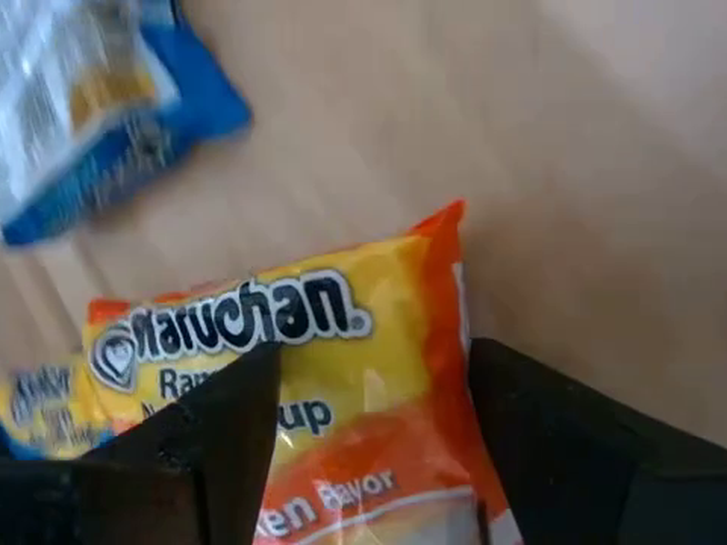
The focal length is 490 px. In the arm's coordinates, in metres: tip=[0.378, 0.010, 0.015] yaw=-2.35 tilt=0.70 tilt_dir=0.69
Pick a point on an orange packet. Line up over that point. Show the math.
Orange packet: pixel (324, 401)
Going straight down, the gripper lands at: (373, 358)
Offset right in the picture ≈ -0.007 m
Offset up in the picture ≈ -0.010 m
Picture right, in the arm's axes = (cos(yaw), sin(yaw)) = (cos(-2.35), sin(-2.35)) = (-0.703, -0.711)
Picture up, in the arm's axes = (-sin(yaw), cos(yaw)) = (0.711, -0.703)
Move = offset right × picture right + offset up × picture up = -0.007 × (-0.703, -0.711) + (-0.010) × (0.711, -0.703) = (-0.002, 0.012) m
New position = tip + move = (0.378, 0.010) + (-0.002, 0.012) = (0.376, 0.022) m
Length of the move = √((-0.002)² + 0.012²) = 0.012 m
Lined up already (within 0.02 m)? 0.012 < 0.02, so yes
